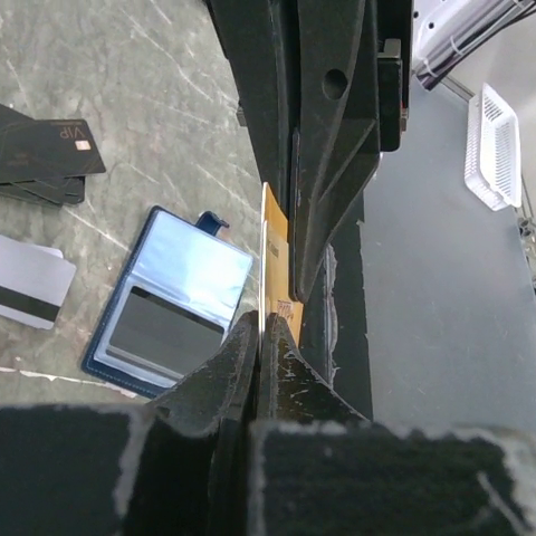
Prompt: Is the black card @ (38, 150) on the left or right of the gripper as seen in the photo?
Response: left

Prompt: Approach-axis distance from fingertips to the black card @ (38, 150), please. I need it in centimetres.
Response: 23.1

